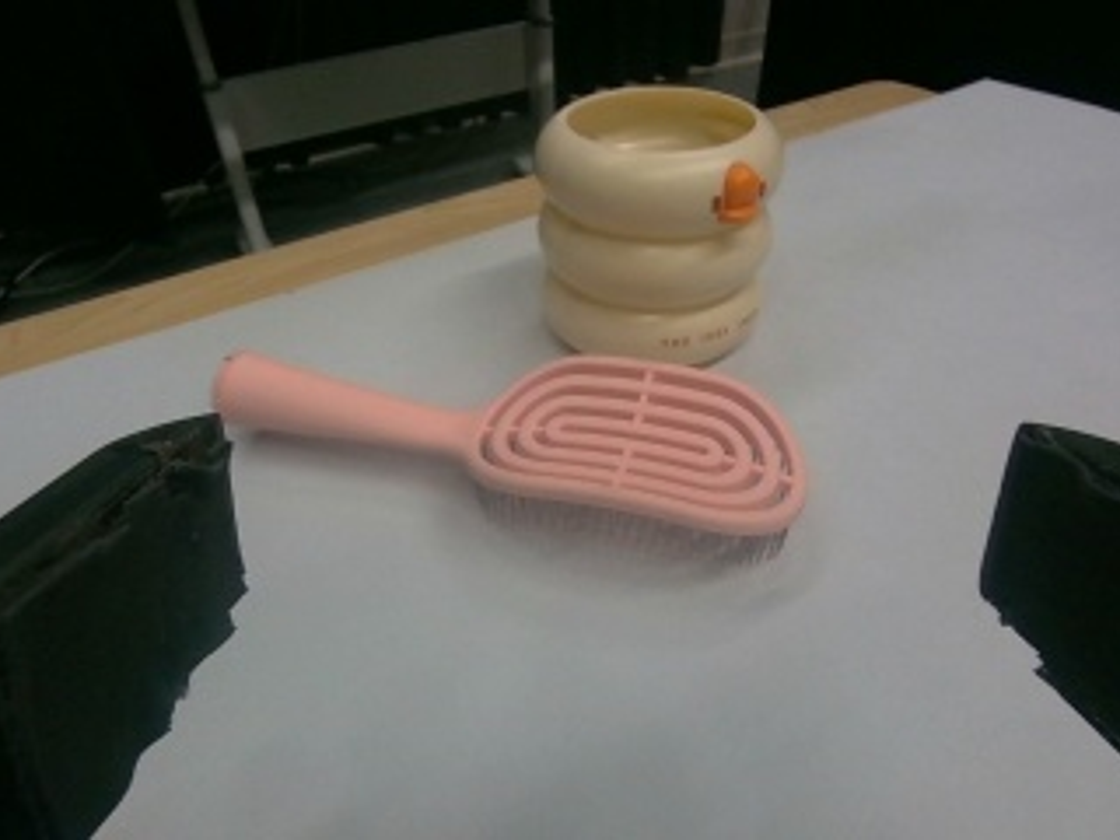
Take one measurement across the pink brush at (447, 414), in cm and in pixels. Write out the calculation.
Actual size ≈ 21.9 cm
Opposite edges: (217, 372), (802, 479)
Size in the image = √((802 − 217)² + (479 − 372)²) = 595 px
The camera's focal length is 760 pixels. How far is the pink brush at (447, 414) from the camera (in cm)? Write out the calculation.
Depth = focal length × actual size ÷ size in the image = 760 × 21.9 ÷ 595 = 28.0 cm
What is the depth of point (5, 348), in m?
0.415
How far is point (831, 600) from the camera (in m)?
0.246
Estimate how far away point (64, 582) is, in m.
0.061
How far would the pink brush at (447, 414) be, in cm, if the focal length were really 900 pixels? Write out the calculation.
Depth = focal length × actual size ÷ size in the image = 900 × 21.9 ÷ 595 = 33.1 cm
